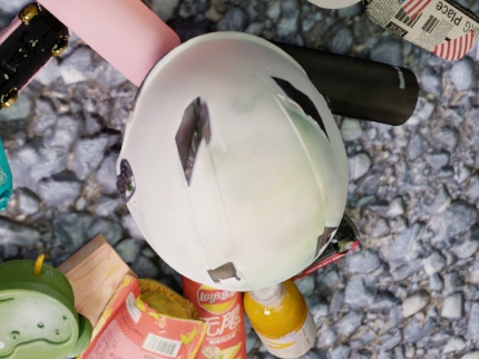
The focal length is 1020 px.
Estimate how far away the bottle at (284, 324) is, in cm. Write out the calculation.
Endpoints: (268, 288), (297, 358)
Real size ~ 8.7 cm
Apparent size = sqrt((297 - 268)**2 + (358 - 288)**2) = 76 px
Depth = focal length * real size / apparent size = 1020 * 8.7 / 76 = 116.8 cm
